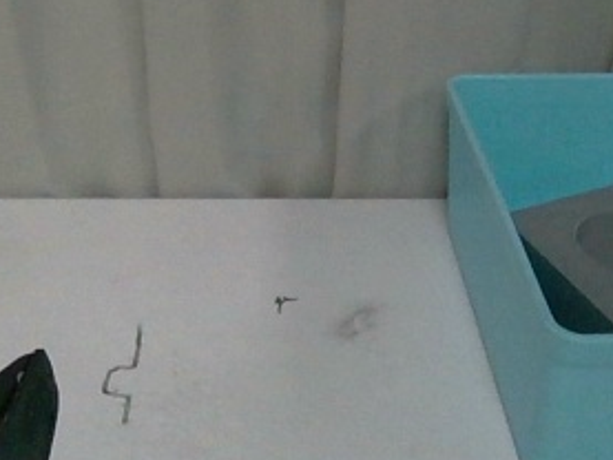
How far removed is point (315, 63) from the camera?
539 millimetres

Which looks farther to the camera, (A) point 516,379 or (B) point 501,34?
(B) point 501,34

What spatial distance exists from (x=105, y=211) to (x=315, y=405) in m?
0.223

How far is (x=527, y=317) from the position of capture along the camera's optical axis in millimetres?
376

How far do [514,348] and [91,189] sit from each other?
1.048ft

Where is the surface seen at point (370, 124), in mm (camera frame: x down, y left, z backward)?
(-68, -41, -564)

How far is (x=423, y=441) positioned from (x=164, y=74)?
264 millimetres

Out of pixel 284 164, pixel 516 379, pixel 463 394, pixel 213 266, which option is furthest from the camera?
pixel 284 164

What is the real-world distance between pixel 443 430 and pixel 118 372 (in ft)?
0.561

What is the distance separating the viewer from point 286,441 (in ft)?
1.420

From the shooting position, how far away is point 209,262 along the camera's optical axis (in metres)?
0.547

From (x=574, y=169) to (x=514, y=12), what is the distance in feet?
0.372

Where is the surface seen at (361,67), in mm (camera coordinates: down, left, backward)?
(-99, -34, -534)

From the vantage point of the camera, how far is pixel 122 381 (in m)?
0.465

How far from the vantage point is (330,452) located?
0.426 meters

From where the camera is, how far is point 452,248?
559 millimetres

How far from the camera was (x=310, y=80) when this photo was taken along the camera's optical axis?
21.57 inches

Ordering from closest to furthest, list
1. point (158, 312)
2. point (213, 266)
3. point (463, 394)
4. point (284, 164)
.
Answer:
point (463, 394) < point (158, 312) < point (213, 266) < point (284, 164)

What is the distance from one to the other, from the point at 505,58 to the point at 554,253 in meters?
0.170

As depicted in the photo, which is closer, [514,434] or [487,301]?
[514,434]

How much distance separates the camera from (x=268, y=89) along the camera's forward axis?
55.1 cm

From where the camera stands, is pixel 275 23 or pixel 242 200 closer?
pixel 275 23

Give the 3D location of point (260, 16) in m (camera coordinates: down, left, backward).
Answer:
(-0.127, 0.027, -0.517)
